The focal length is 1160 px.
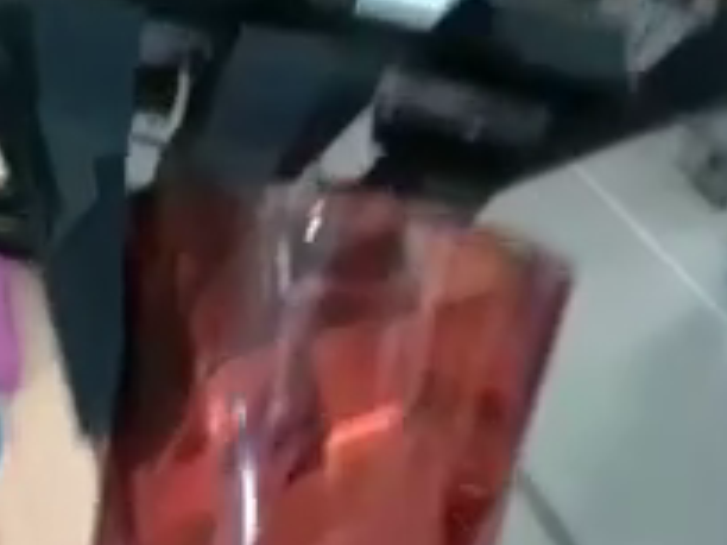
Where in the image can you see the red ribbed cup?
(329, 436)

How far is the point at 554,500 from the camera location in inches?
96.81

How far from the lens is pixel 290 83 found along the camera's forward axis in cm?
24.6

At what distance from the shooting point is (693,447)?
297.6 centimetres

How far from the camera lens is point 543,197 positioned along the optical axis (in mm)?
3912

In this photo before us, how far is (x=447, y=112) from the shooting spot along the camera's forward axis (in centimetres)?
26.2
